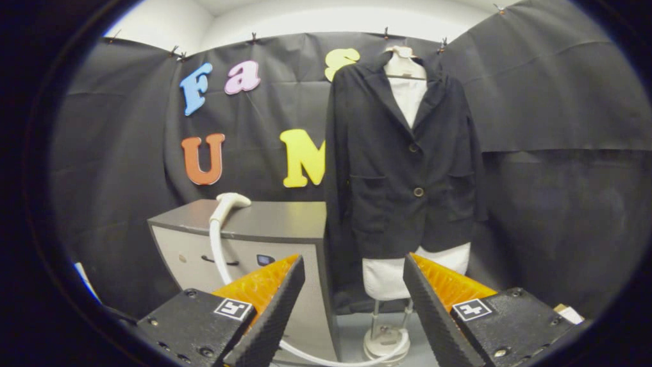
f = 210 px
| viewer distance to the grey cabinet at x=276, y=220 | 52 centimeters |
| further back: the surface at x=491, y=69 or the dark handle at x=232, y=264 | the surface at x=491, y=69 |
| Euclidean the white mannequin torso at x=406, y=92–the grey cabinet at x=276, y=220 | 52 centimeters |
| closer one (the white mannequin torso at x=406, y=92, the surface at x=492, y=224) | the white mannequin torso at x=406, y=92 |
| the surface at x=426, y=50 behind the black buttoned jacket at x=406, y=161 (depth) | 41 centimeters |
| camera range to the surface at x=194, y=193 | 103 centimeters |
